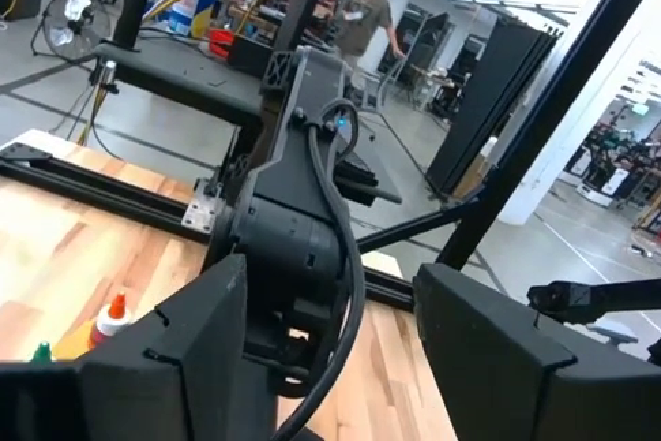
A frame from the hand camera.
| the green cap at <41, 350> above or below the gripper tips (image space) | Below |
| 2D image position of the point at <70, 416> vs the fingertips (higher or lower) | Lower |
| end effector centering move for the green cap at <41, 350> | Left 20cm, down 16cm |
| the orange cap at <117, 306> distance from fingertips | 34cm |
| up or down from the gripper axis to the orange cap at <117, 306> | Down |
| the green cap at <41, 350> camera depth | 32cm |
